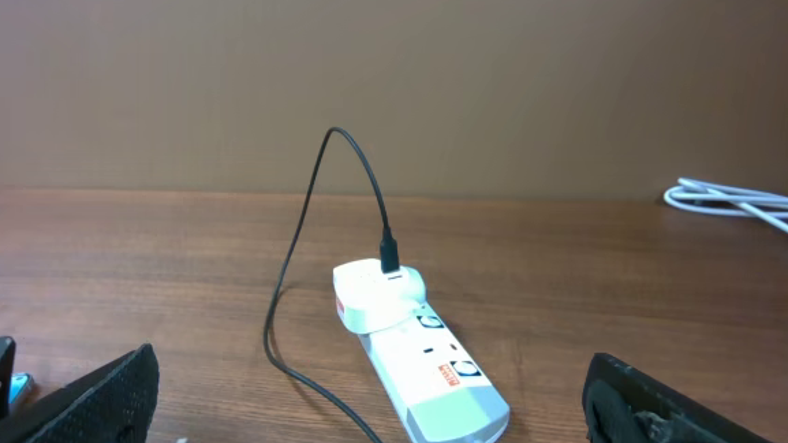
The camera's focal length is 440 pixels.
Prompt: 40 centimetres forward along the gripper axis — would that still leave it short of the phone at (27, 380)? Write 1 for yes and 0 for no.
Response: 0

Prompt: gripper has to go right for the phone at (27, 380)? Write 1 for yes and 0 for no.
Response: 0

